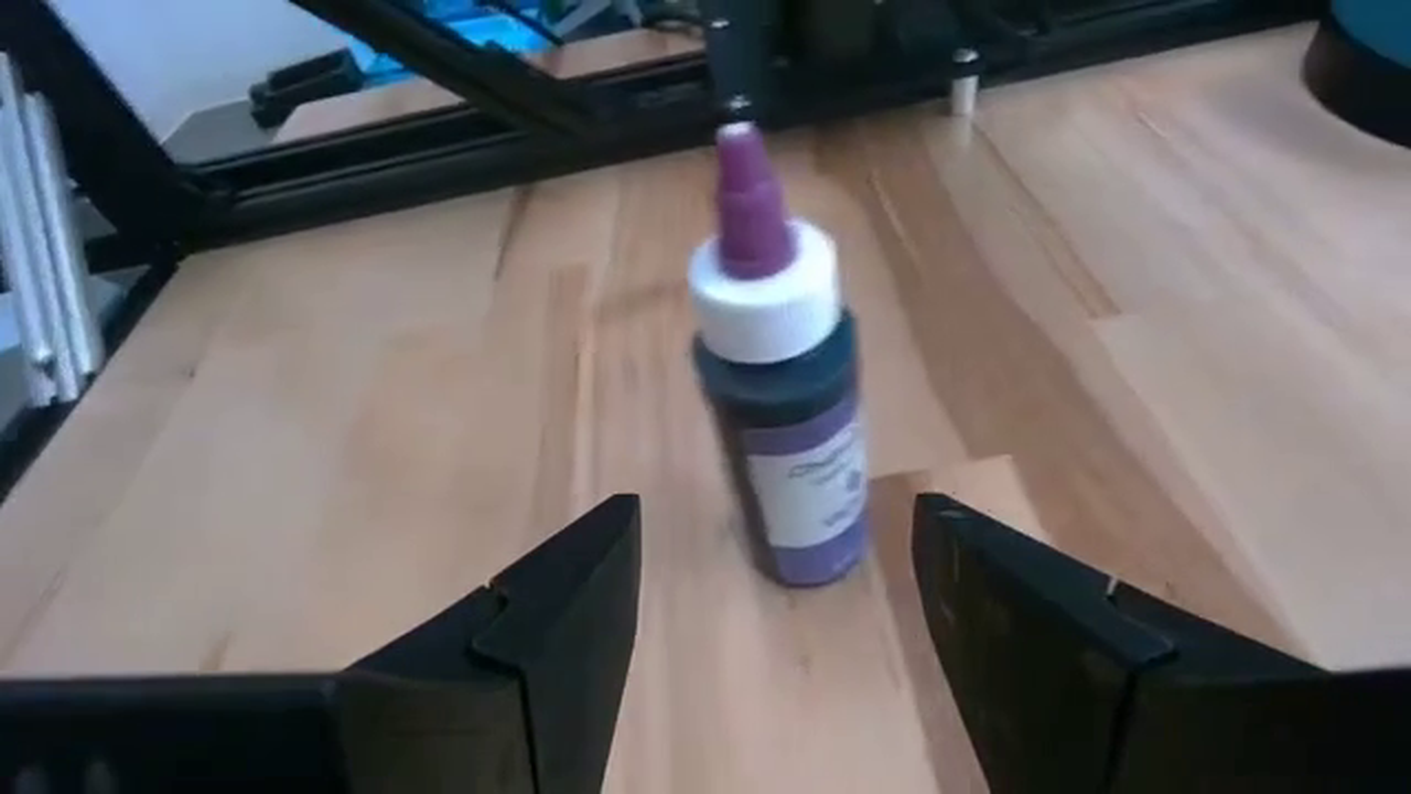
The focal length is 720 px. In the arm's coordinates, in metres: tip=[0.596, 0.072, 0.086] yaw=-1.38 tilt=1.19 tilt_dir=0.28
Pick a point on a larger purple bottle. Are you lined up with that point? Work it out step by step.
Larger purple bottle: pixel (777, 340)
Where the gripper would land if it went straight down: (835, 733)
Error right in the picture: about 0.002 m
Error up in the picture: about 0.035 m
Picture right, in the arm's axes = (cos(yaw), sin(yaw)) = (cos(-1.38), sin(-1.38)) = (0.190, -0.982)
Picture up, in the arm's axes = (-sin(yaw), cos(yaw)) = (0.982, 0.190)
Move = error right * picture right + error up * picture up = 0.002 * (0.190, -0.982) + 0.035 * (0.982, 0.190) = (0.035, 0.005) m
New position = tip + move = (0.596, 0.072) + (0.035, 0.005) = (0.631, 0.077) m
Length of the move = sqrt(0.035^2 + 0.005^2) = 0.035 m
Lined up (within 0.02 m)? 0.035 >= 0.02, so no
